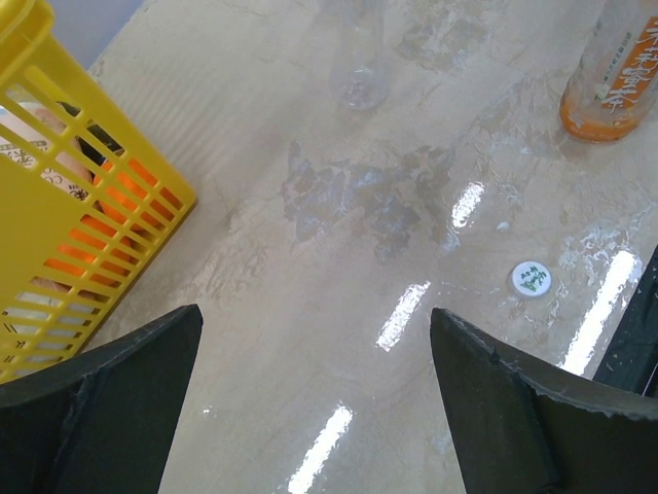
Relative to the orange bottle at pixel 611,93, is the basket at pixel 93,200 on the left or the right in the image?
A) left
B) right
A
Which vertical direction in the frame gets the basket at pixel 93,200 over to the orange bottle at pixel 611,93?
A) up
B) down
A
